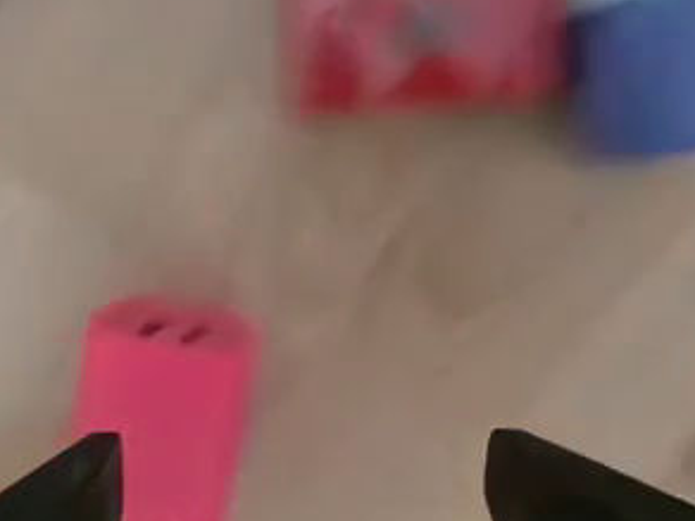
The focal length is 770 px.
Along the viewing direction, how far away is the point at (44, 89), in millimetres? Digits only.
157

What depth does the camera see the point at (277, 308) at, in millimetres? Digits only.
172

What distance separates the point at (201, 160) from the point at (522, 17), in millimetres? Digits only.
68

Please compute the straight-line distance between the point at (332, 179) and the point at (372, 196). (in millimetres) Digits only.
9

